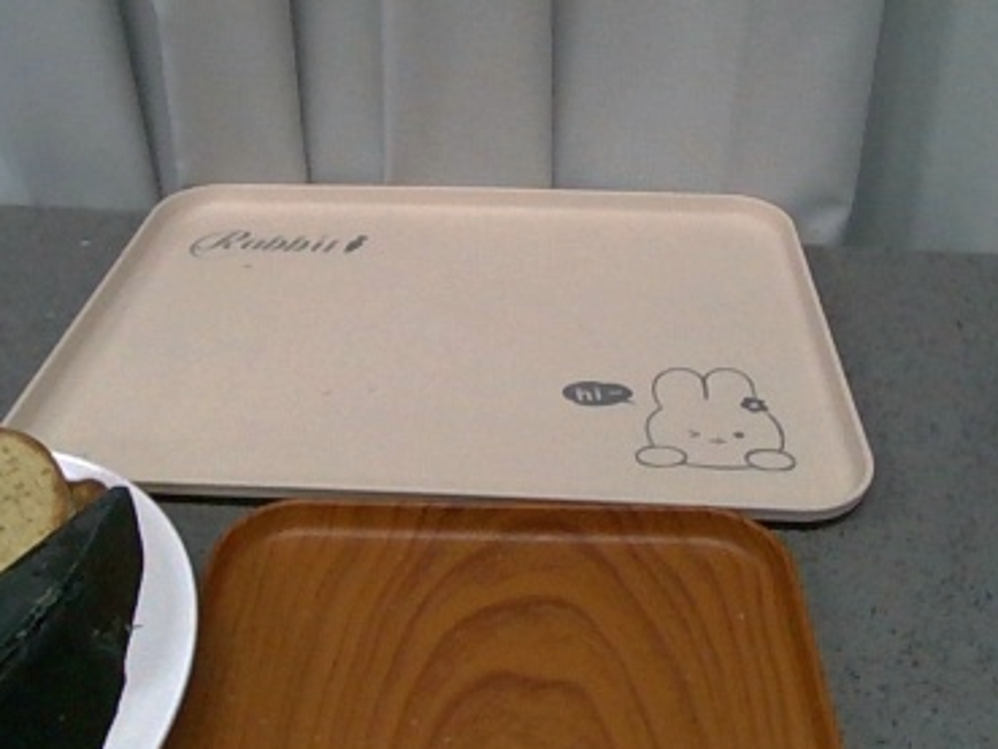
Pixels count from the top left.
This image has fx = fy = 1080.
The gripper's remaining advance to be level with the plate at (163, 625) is 6.8 inches.
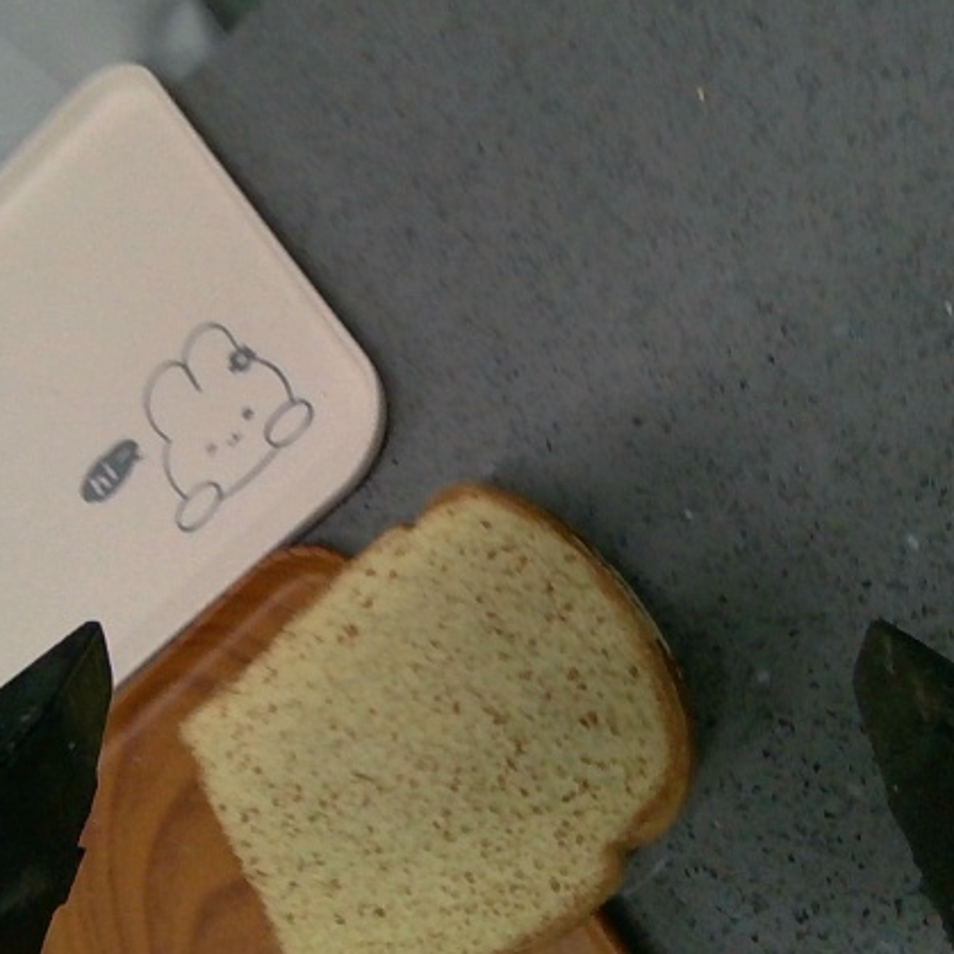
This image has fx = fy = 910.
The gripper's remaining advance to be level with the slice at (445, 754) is 3.4 inches.
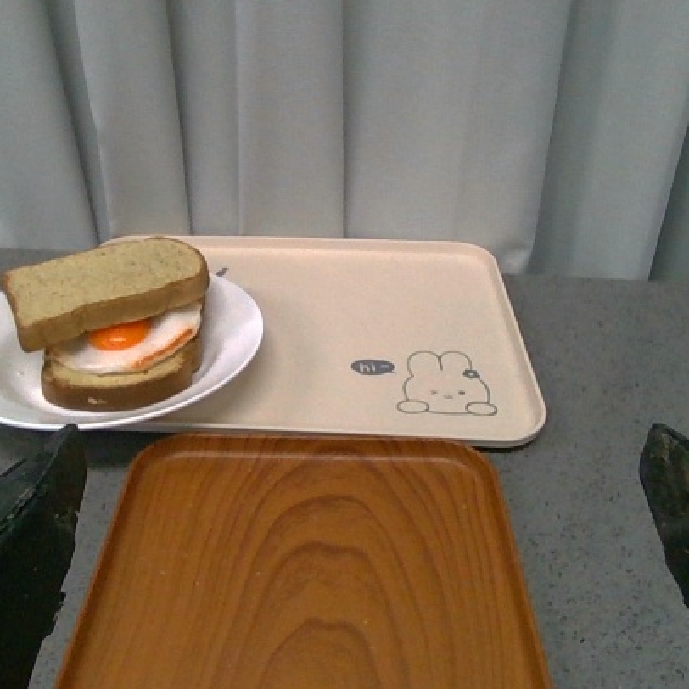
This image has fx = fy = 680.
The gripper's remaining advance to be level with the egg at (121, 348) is 12.1 inches.
